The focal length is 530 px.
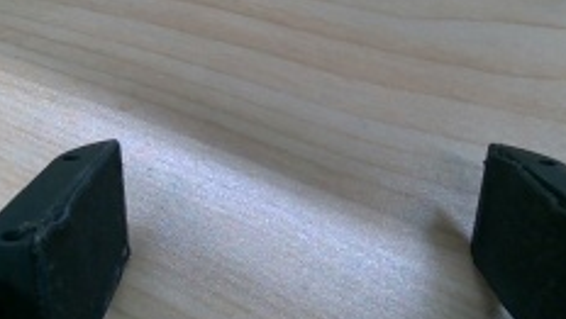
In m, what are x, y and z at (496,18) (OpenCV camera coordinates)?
(0.054, -0.036, 0.136)

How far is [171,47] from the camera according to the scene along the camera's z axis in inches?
5.02

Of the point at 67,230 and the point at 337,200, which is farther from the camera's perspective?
the point at 337,200

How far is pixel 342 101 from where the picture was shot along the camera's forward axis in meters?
0.122

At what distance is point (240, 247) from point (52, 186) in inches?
1.75

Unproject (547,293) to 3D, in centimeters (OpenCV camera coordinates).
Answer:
(3.7, 1.9, 7.6)

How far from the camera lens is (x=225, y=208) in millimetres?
109

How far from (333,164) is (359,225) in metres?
0.015

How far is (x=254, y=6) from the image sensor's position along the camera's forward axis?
135 millimetres

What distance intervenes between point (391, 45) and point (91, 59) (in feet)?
0.238

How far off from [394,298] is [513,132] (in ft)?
0.157

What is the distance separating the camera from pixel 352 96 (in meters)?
0.123

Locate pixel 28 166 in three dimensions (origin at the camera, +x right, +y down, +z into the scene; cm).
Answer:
(-5.5, 0.2, 11.1)

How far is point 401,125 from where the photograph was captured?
12.0 centimetres

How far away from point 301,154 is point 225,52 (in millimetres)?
33

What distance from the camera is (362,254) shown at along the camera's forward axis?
10.5 centimetres

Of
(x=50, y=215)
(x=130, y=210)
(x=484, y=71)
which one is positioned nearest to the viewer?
(x=50, y=215)

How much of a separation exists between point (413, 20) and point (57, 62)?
0.088m

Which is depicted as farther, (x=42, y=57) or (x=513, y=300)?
(x=42, y=57)

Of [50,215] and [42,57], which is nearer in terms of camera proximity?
[50,215]

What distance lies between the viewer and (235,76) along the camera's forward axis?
124 mm

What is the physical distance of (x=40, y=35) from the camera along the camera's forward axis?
0.418 ft

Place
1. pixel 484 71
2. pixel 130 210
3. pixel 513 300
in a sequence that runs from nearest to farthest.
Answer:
pixel 513 300, pixel 130 210, pixel 484 71
